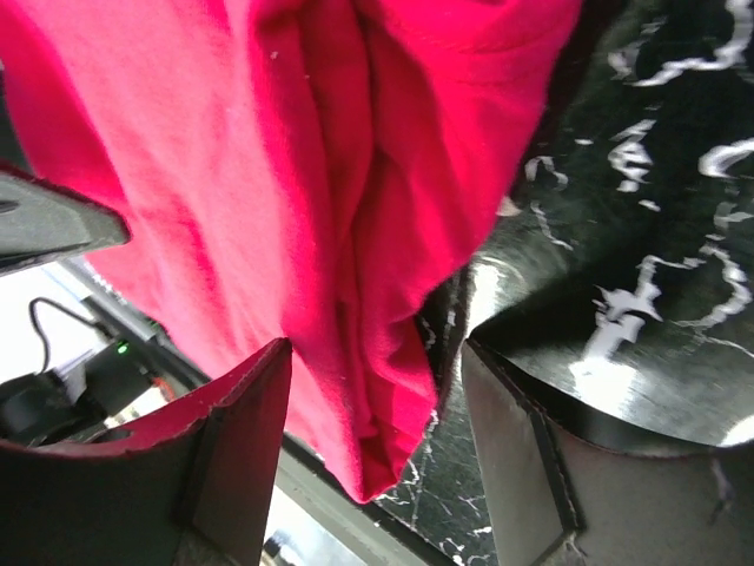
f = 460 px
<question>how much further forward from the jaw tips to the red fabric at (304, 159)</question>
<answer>About 0.6 cm, forward only.</answer>
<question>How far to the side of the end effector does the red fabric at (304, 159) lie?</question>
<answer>That's 1.5 cm left.</answer>
